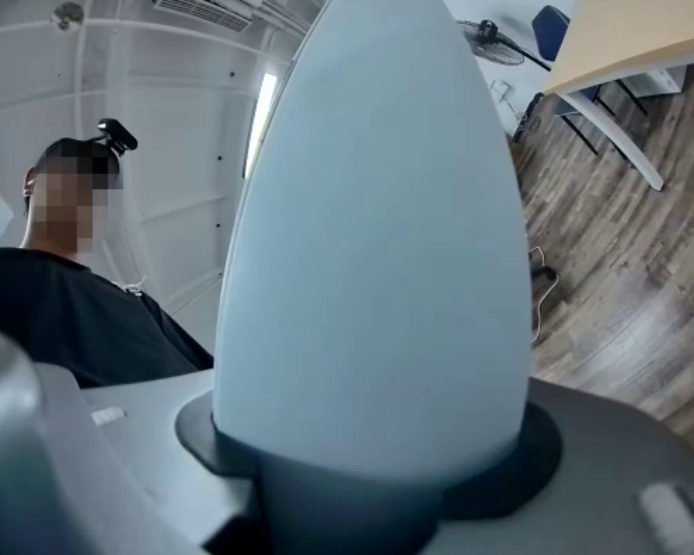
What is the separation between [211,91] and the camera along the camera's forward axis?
166.3 cm

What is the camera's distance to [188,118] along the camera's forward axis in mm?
1696

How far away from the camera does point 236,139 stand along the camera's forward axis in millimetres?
2363

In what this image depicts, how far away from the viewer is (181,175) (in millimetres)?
2075

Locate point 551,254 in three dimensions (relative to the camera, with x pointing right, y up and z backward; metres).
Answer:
(1.404, 0.129, -1.090)

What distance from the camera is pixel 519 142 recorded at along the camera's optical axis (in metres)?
2.034

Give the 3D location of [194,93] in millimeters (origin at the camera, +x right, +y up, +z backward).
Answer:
(-1705, 1928, -1532)

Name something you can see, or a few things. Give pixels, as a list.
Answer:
- panel [372, 255]

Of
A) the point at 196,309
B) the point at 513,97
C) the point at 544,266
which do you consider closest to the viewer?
the point at 544,266

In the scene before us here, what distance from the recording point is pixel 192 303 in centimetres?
305.6

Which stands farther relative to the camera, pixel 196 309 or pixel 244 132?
pixel 196 309

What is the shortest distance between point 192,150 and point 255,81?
116.7 centimetres

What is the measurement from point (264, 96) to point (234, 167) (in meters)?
1.206

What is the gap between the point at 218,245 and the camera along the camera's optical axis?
10.518ft

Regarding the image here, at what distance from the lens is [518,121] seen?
1992 mm

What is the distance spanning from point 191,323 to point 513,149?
5417mm

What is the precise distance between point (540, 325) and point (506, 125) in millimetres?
2935

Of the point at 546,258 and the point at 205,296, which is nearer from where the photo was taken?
the point at 546,258
